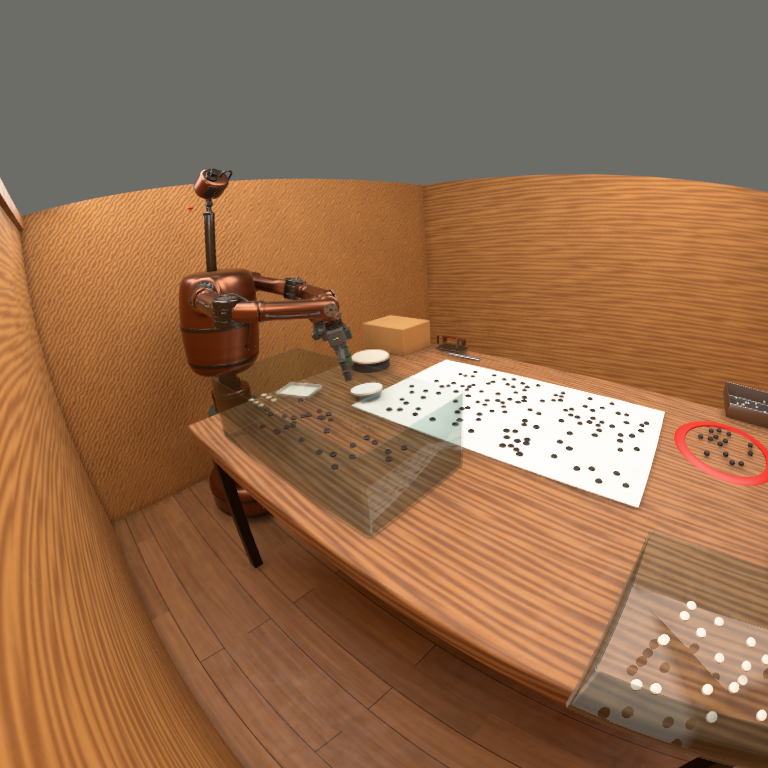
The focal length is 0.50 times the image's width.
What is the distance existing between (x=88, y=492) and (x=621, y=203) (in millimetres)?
3589

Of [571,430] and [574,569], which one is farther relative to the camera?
[571,430]

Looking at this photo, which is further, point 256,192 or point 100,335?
point 256,192

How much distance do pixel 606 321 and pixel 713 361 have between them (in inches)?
34.08

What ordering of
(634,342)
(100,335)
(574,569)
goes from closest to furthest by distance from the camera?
1. (574,569)
2. (100,335)
3. (634,342)

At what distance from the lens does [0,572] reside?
0.809 ft

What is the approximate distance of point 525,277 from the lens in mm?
2822

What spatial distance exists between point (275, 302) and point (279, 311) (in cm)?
3.6

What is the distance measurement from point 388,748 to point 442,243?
343.8cm

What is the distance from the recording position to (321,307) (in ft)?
3.981

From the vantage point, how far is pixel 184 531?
1819mm

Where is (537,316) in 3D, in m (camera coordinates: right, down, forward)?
(1.217, -0.535, 2.863)

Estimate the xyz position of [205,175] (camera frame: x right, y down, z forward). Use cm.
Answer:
(-78.8, -92.1, 140.6)

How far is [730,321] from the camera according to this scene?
70.79 inches

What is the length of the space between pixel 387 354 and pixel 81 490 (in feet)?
4.967

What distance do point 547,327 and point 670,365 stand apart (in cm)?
101.9

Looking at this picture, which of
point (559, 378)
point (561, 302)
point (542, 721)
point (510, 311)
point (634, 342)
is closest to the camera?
point (542, 721)

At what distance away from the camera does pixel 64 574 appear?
1.616 feet

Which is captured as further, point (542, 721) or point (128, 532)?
point (128, 532)

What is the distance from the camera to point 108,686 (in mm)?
358

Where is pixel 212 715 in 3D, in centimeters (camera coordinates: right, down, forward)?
(-59.7, 115.3, 89.5)

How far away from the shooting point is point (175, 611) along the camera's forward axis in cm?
132.0

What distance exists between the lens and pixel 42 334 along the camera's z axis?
1391 millimetres
